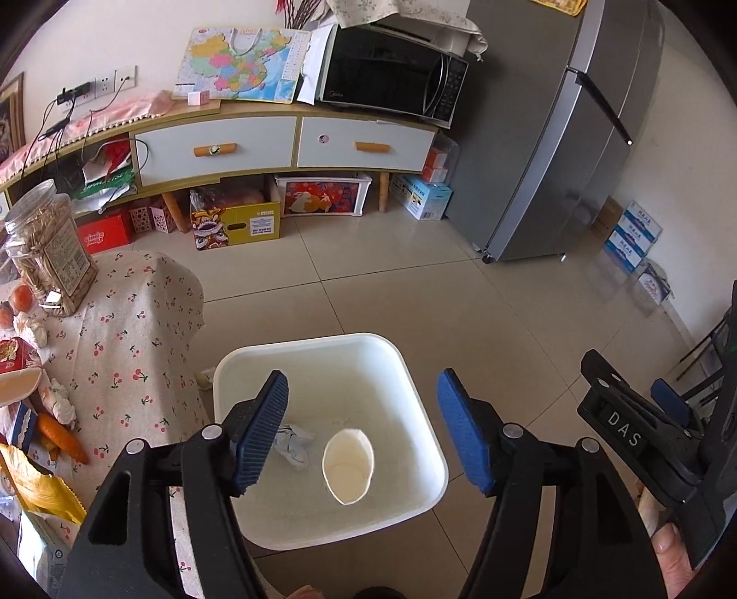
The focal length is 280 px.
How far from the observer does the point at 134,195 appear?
579 mm

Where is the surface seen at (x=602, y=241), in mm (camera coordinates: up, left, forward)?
(590, -2234, 1894)

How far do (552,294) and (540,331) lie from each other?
294mm

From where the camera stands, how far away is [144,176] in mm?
562

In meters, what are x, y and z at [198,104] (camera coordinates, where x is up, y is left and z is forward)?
(0.573, 0.469, 0.556)

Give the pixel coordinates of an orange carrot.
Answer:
[62, 438]

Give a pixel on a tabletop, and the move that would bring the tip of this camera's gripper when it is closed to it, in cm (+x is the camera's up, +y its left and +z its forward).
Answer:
(138, 340), offset (-0.2, 23.3, 9.5)

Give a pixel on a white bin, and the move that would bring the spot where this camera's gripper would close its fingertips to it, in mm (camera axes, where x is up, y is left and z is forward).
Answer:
[416, 400], offset (-74, -61, 176)

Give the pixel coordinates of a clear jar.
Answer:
[46, 249]

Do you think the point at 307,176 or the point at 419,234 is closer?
the point at 307,176

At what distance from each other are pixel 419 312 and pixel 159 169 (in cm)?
85.8

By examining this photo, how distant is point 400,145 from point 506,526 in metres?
1.008

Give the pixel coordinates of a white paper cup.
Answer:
[347,465]

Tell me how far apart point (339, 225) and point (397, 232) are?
0.217m

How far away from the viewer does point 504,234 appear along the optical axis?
35.81 inches

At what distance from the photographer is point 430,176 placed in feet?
3.405

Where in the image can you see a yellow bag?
(42, 489)

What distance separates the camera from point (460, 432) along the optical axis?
0.087 metres

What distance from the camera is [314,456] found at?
0.444 m

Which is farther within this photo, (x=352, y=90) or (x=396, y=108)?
(x=396, y=108)

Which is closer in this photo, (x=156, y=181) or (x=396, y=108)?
(x=156, y=181)

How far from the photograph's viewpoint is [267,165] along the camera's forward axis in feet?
2.428

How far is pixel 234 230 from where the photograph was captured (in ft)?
2.519
